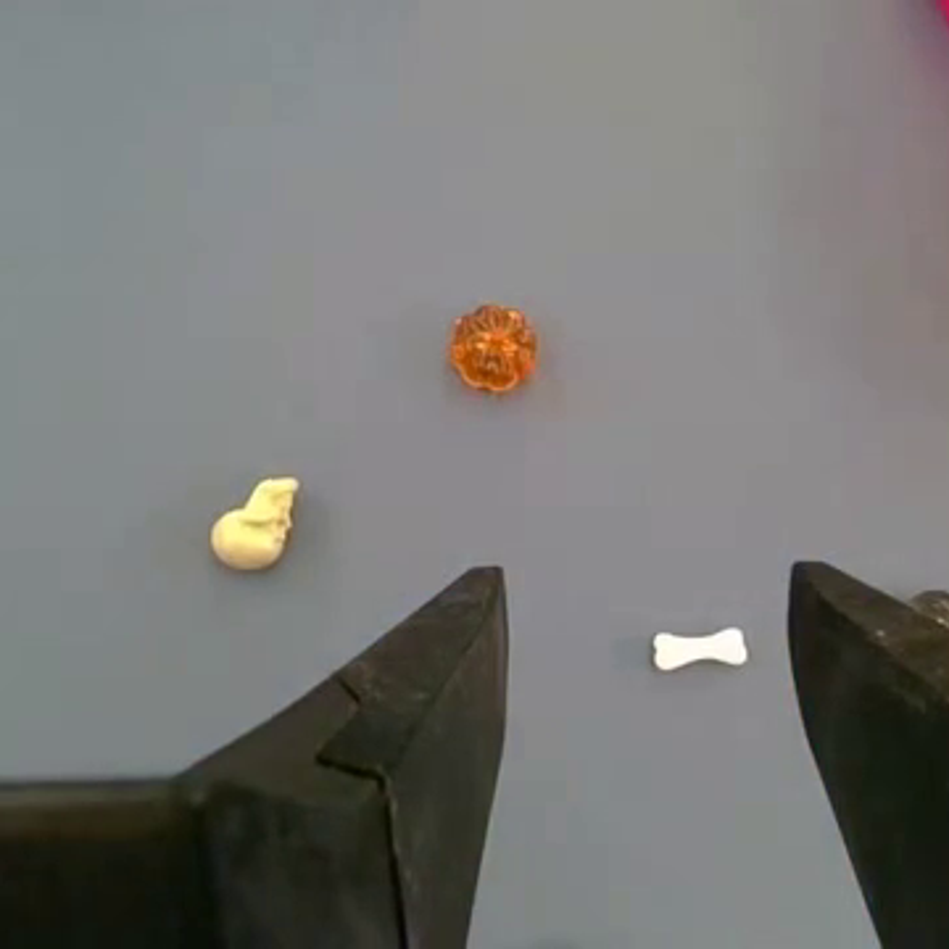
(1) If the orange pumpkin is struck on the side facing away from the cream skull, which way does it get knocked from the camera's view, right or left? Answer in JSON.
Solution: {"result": "left"}
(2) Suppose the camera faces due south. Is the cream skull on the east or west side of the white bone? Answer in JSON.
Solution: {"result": "east"}
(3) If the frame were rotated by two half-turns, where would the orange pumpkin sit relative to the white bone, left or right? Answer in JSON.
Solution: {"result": "left"}
